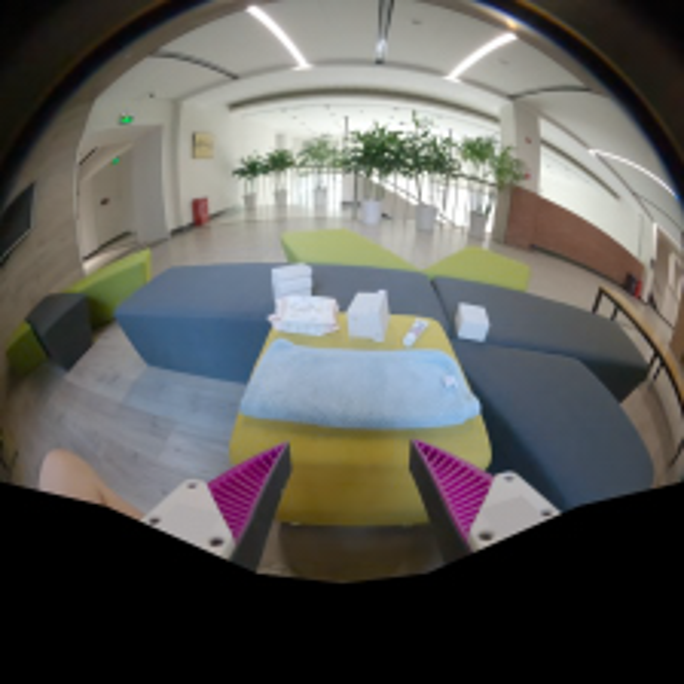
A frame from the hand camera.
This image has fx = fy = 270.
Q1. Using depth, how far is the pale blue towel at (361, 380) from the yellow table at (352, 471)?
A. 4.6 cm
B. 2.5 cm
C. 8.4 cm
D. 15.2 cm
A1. D.

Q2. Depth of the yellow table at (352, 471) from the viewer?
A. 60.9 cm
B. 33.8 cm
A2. B.

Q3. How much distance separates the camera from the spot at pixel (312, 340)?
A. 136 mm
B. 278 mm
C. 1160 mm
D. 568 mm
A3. D.

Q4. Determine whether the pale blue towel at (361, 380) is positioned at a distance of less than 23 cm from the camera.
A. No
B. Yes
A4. A.

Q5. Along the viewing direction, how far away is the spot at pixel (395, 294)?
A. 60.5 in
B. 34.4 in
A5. B.

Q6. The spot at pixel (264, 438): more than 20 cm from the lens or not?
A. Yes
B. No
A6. A.

